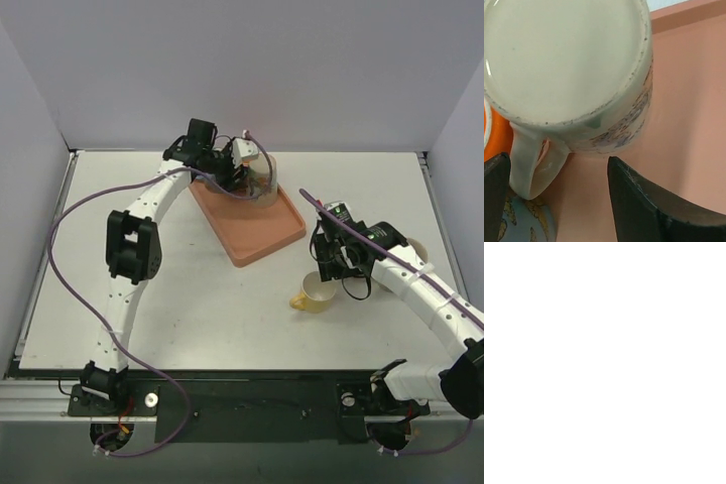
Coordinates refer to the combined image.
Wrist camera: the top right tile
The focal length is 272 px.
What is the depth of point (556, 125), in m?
0.100
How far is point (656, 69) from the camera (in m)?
0.232
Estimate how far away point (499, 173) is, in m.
0.132
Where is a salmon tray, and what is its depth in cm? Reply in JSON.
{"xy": [719, 121], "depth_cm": 21.6}
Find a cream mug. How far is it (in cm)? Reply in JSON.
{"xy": [561, 45], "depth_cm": 10.2}
